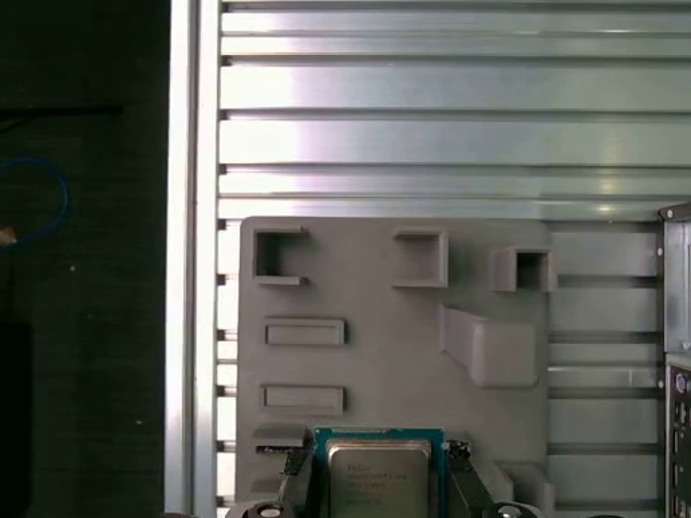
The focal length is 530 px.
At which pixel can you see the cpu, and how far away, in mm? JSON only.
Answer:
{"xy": [378, 491], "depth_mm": 147}

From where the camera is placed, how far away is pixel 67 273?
1.23m

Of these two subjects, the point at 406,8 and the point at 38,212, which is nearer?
the point at 406,8

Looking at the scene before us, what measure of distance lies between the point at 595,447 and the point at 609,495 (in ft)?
0.12

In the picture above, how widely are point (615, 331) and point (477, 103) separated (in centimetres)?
19.1

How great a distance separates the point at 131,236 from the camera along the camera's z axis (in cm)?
123.3

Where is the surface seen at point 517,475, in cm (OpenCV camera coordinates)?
(11.6, 14.7, 35.4)

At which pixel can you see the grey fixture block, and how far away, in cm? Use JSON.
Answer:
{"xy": [375, 300], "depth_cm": 37.2}

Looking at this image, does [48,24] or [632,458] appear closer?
[632,458]

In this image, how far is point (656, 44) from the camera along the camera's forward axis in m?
0.38

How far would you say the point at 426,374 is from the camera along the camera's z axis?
36.9 cm

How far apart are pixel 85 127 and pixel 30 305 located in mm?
436

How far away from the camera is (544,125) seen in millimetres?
380

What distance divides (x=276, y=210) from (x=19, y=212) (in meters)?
1.12

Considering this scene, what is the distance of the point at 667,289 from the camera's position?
1.201 feet

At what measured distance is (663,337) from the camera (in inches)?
14.41

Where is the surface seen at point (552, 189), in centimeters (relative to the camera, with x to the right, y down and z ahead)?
(14.9, -5.0, 37.9)

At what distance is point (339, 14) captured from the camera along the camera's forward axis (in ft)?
1.27
